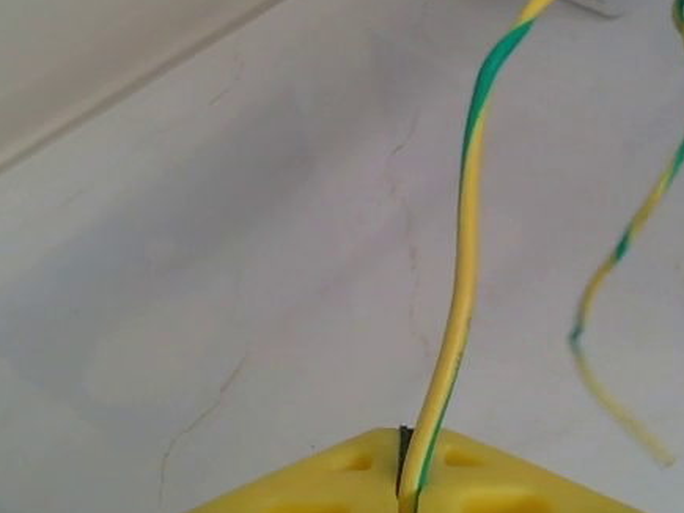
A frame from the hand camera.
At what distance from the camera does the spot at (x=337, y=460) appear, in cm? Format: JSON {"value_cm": 8.2}
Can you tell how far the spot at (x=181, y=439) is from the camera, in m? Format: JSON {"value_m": 0.356}
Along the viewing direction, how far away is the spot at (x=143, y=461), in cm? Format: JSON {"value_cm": 35.2}
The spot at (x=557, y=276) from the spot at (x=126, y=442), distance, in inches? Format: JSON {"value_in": 10.6}
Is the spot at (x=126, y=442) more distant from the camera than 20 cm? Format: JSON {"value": true}
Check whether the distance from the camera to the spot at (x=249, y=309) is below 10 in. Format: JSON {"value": false}
